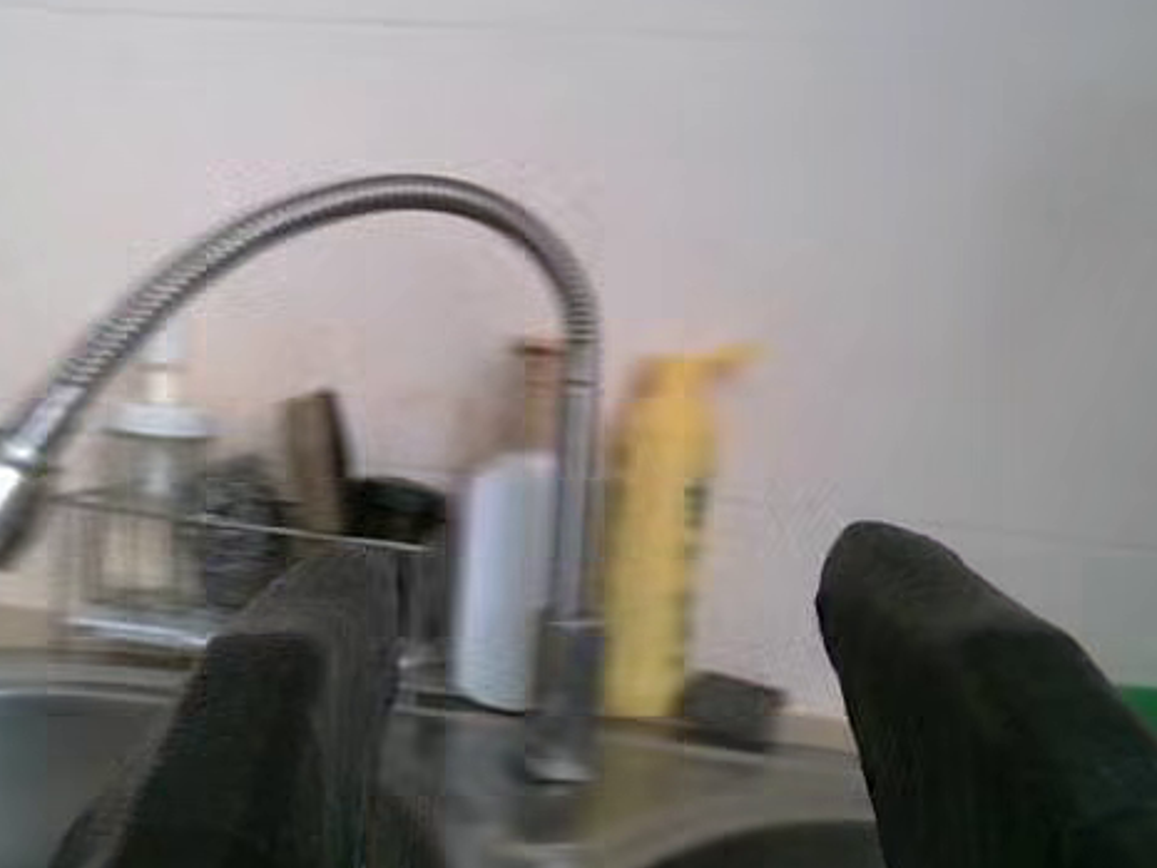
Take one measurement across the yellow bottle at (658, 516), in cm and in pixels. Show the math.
Real size ≈ 19.0 cm
Opposite edges: (616, 716), (692, 356)
Size in pixels = sqrt((692 - 616)^2 + (716 - 356)^2) = 368 px
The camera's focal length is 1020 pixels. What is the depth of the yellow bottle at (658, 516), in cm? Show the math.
Distance = focal length * real size / size in pixels = 1020 * 19.0 / 368 = 52.7 cm
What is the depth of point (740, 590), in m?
0.555
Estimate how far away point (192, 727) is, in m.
0.065
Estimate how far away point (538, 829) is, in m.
0.418
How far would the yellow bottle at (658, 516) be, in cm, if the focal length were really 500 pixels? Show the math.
Distance = focal length * real size / size in pixels = 500 * 19.0 / 368 = 25.8 cm
